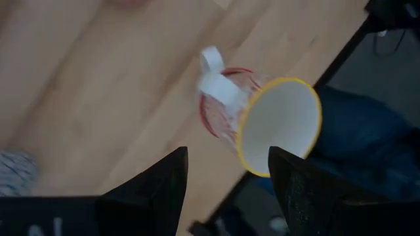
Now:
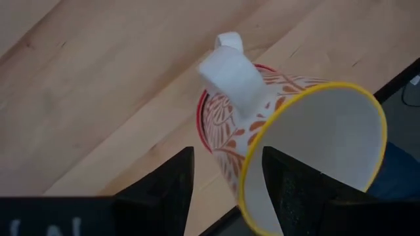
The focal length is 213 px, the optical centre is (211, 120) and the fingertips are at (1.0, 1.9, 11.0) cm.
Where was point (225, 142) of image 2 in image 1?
[224, 125]
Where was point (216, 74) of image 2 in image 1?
[212, 91]
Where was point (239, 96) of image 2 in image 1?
[226, 100]
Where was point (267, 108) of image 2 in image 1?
[244, 102]
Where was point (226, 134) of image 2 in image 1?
[223, 119]
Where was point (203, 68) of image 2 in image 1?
[203, 88]
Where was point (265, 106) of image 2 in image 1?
[243, 101]
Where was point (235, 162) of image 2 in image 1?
[234, 135]
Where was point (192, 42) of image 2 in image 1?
[182, 51]
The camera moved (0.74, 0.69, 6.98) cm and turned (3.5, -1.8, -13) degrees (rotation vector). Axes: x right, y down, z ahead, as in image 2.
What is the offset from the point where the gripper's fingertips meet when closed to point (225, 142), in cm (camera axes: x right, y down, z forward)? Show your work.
Match in image 1: (224, 125)
Lens distortion: small
Corrected for the turn = (224, 125) rotated by (-3.5, 1.8, 13) degrees = (228, 142)
Disparity in x = 228 - 225 = 3 px, too small to triangulate
Estimated depth ≈ 11.5 cm
Right of the camera = (x - centre x) · depth / focal length = (225 - 211) · 11.5 / 213 = 0.8 cm
Down from the camera = (y - centre y) · depth / focal length = (142 - 120) · 11.5 / 213 = 1.2 cm
From the fingertips = (right, down, depth) - fingertips = (0.8, 1.2, 11.5) - (1.0, 1.9, 11.0) = (-0.2, -0.7, 0.5) cm
If I closed now, would that point be between the fingertips? maybe
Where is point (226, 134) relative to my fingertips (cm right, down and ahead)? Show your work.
Match in image 1: (223, 119)
Lens distortion: small
Corrected for the turn = (223, 119) rotated by (-3.5, 1.8, 13) degrees = (228, 135)
Disparity in x = 228 - 226 = 2 px, too small to triangulate
Estimated depth ≈ 11.8 cm
Right of the camera = (x - centre x) · depth / focal length = (226 - 211) · 11.8 / 213 = 0.8 cm
Down from the camera = (y - centre y) · depth / focal length = (134 - 120) · 11.8 / 213 = 0.8 cm
From the fingertips = (right, down, depth) - fingertips = (0.8, 0.8, 11.8) - (1.0, 1.9, 11.0) = (-0.2, -1.1, 0.8) cm
If I closed now, would that point be between the fingertips? maybe
